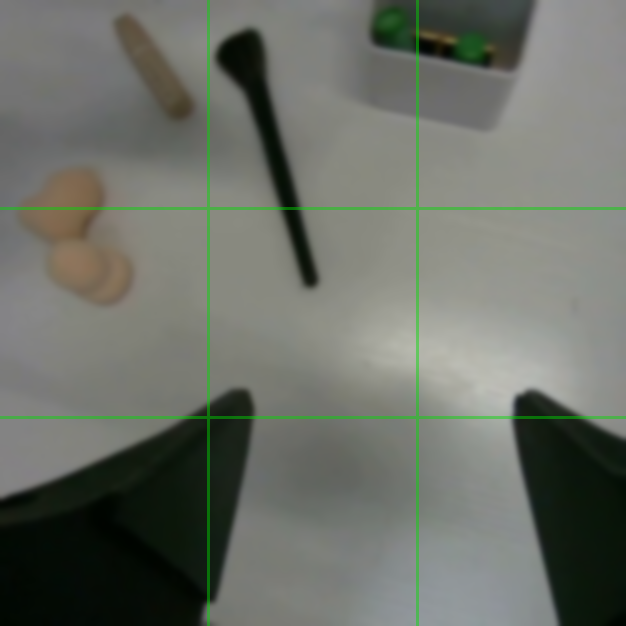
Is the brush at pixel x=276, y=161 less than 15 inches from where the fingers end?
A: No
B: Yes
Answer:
B
